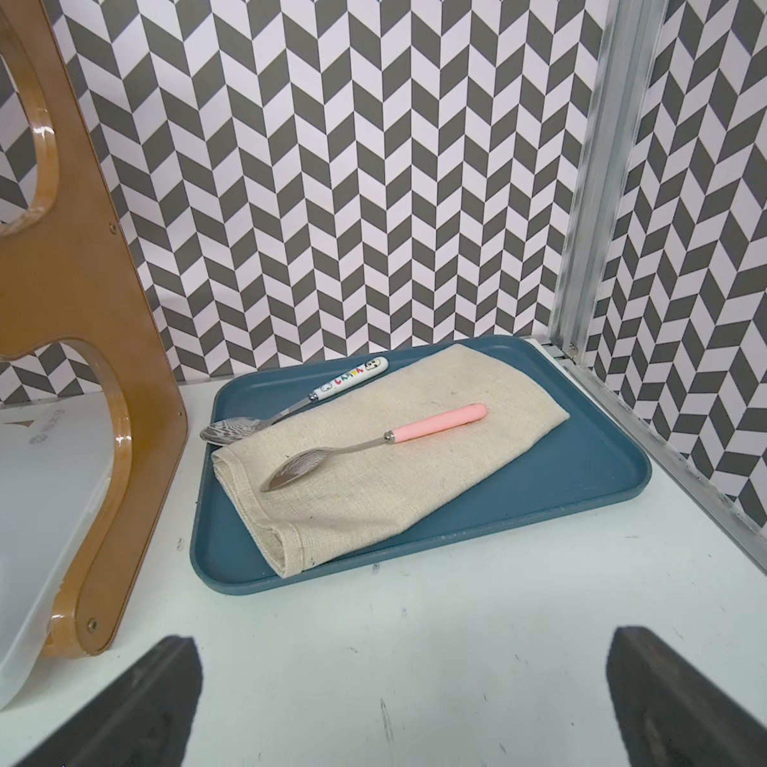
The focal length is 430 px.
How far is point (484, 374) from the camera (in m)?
0.399
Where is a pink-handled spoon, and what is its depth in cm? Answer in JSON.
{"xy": [436, 422], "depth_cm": 33.8}
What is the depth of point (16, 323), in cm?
18.2
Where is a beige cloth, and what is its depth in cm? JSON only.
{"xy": [395, 504], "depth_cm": 28.0}
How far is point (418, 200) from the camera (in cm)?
43.1
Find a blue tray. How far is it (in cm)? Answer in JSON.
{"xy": [594, 491], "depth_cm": 29.9}
